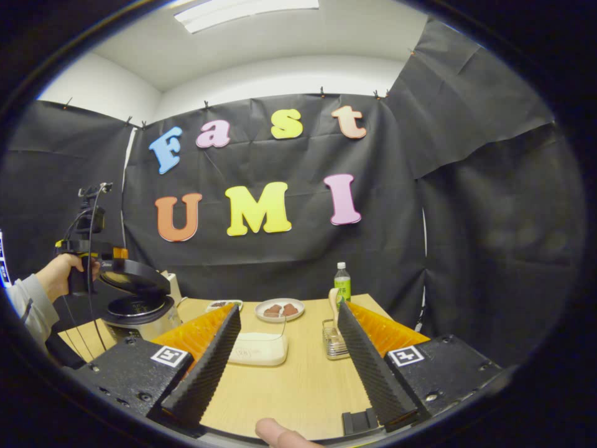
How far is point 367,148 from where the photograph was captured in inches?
41.13

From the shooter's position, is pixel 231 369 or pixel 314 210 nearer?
pixel 231 369

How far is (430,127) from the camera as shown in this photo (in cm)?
74.2

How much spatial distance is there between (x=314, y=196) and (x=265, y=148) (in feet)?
1.384

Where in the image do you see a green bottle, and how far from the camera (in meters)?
(343, 283), 0.700 meters

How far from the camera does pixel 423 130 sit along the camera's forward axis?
804 mm

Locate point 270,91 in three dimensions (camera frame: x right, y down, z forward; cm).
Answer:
(-17.5, -105.3, 110.9)

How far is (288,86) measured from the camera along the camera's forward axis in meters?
1.130

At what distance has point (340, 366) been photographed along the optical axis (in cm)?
36.4

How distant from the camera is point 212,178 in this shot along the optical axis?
106.5 centimetres

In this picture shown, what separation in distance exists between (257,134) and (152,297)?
42.41 inches

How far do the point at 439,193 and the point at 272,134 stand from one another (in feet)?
3.249

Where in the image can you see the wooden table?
(286, 392)

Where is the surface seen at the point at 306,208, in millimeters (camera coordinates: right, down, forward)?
(42, -91, 1063)

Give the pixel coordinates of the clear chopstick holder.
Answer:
[333,343]

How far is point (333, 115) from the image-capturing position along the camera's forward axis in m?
1.080

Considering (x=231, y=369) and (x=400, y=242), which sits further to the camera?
(x=400, y=242)

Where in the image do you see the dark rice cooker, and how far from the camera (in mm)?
(140,314), 340 mm

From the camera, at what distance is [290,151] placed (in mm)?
1078

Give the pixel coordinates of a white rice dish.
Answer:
(257,348)

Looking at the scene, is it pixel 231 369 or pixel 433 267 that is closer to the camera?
pixel 231 369

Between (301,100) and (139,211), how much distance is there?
1321 mm
